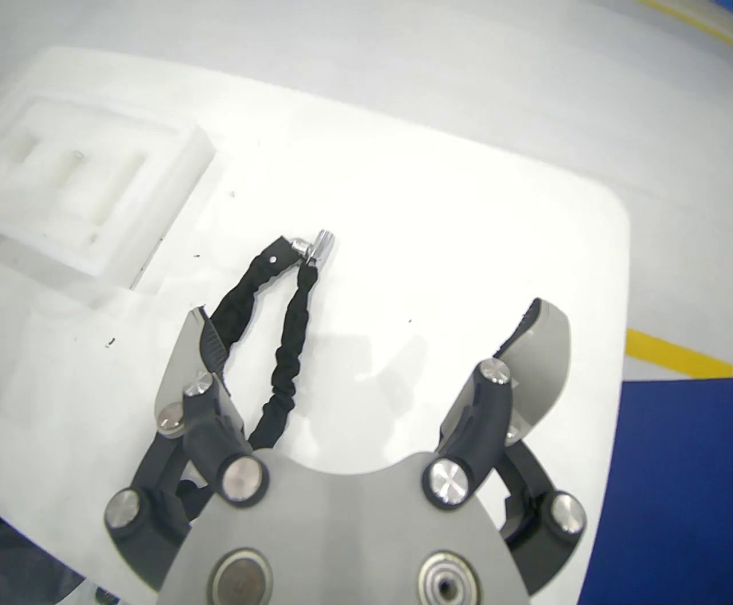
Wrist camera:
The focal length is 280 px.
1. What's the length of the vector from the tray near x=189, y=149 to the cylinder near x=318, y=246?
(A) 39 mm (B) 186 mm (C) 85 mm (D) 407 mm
(B)
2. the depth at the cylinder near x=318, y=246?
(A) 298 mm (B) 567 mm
(A)
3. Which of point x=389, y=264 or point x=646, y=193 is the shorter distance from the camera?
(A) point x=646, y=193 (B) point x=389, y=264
(B)
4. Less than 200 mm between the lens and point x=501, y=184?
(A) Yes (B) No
(B)
